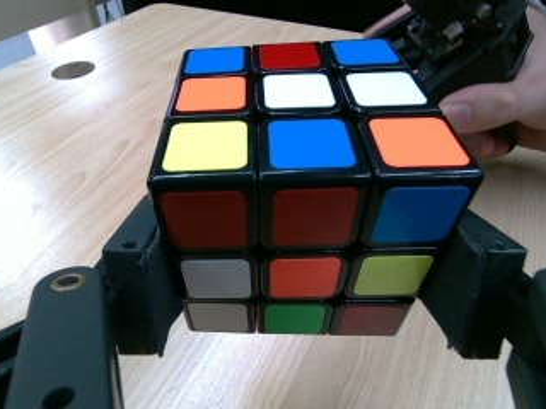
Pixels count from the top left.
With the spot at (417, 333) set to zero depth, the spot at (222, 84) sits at -0.115 metres.
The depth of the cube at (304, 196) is 0.061 metres.
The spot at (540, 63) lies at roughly 0.195 metres from the camera.
